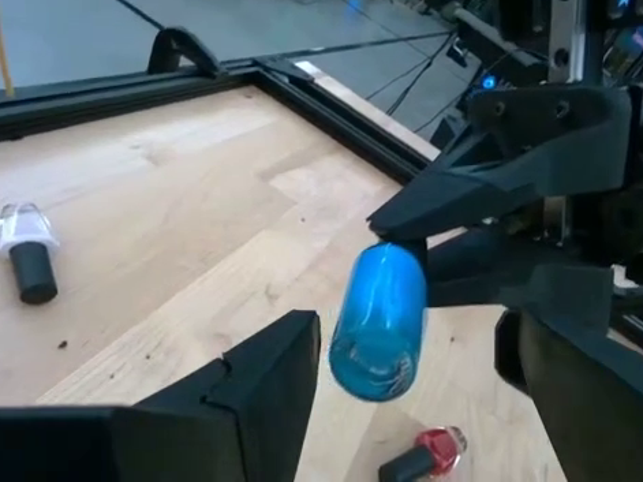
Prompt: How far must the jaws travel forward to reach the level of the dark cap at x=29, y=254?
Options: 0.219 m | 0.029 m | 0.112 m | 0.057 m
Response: 0.112 m

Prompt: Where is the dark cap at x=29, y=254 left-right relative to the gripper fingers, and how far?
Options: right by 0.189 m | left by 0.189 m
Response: left by 0.189 m

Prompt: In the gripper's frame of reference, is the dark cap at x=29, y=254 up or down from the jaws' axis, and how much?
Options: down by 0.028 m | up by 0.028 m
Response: down by 0.028 m

